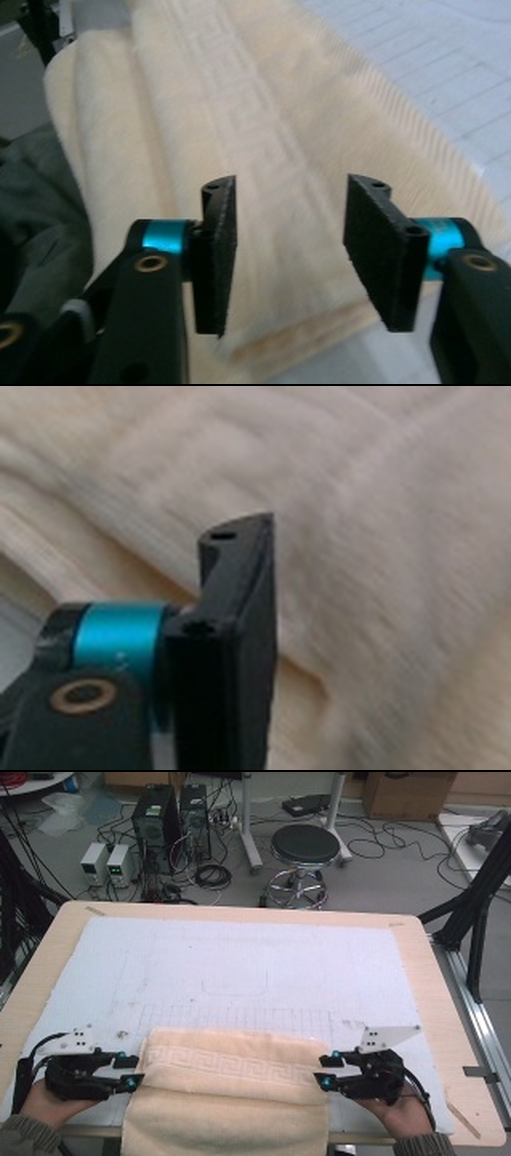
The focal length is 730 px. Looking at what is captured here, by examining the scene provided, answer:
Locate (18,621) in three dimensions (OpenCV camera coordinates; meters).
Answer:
(-0.045, 0.008, 0.145)

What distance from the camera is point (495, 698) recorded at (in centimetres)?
15.3

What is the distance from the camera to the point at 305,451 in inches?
6.75

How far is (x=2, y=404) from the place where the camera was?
0.161m

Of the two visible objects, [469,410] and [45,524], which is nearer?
[45,524]

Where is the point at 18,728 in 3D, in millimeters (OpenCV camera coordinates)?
(-20, 13, 66)

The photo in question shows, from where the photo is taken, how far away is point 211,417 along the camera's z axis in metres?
0.177

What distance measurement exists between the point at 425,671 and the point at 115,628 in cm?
8.2

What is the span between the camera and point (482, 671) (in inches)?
6.23

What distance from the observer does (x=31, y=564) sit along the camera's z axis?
0.136m

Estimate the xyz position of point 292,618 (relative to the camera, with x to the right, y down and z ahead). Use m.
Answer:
(0.008, 0.008, 0.148)

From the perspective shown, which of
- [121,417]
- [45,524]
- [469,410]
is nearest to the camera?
[45,524]

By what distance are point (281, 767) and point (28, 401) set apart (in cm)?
9.8

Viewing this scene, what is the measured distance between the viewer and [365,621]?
14.7 cm

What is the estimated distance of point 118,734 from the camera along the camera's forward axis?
65mm

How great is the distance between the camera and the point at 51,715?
68 millimetres

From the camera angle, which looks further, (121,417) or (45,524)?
(121,417)

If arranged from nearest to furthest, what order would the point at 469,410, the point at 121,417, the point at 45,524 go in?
the point at 45,524
the point at 121,417
the point at 469,410

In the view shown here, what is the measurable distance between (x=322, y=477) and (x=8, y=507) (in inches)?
2.64

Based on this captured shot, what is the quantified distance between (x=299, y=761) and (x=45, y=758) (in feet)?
0.231

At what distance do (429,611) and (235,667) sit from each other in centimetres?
9.2

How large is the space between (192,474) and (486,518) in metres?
0.073
